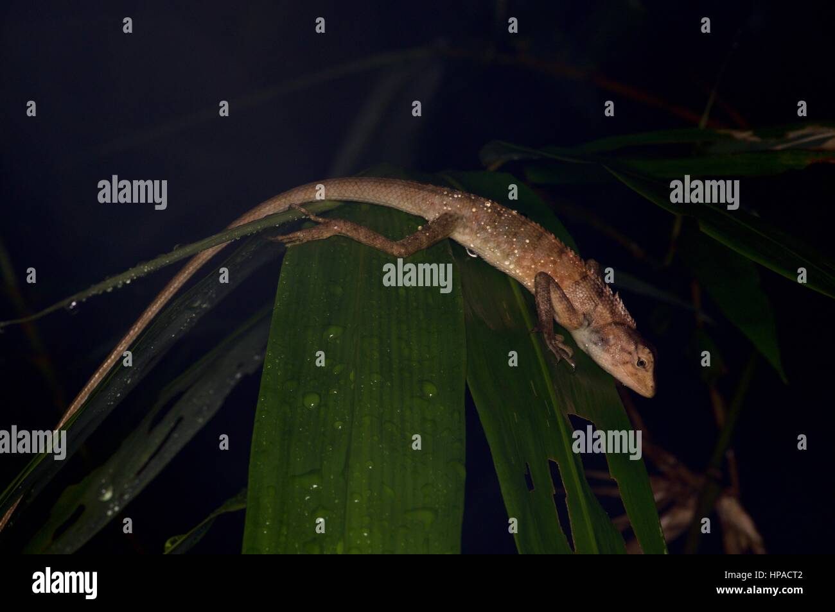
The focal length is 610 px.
Measured across, the green leaf located at (543, 403) comes to 38 millimetres.
